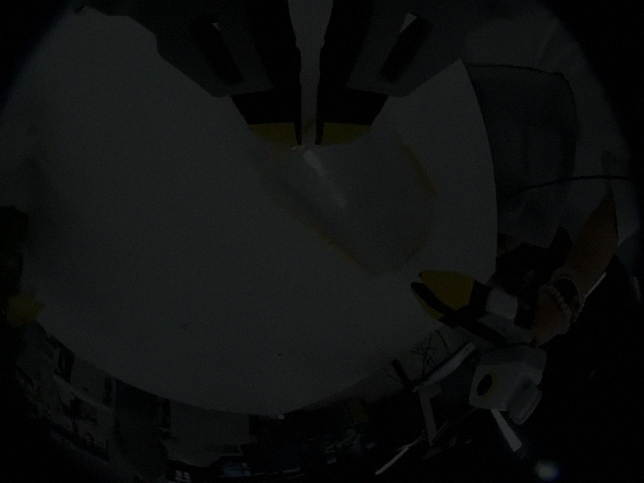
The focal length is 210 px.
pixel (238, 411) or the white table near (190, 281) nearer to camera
white table near (190, 281)
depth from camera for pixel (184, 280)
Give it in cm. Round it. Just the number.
26
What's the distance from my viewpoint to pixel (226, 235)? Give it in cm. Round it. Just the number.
24
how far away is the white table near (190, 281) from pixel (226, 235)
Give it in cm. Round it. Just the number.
10
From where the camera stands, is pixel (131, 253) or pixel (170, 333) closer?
pixel (131, 253)
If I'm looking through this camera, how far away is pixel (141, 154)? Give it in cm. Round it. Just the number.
16
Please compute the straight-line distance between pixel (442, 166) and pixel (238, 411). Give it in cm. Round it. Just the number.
116
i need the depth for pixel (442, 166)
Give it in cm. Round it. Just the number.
26
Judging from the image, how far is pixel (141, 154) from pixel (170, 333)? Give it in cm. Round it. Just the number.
33
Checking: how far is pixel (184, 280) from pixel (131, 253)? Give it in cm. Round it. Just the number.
9
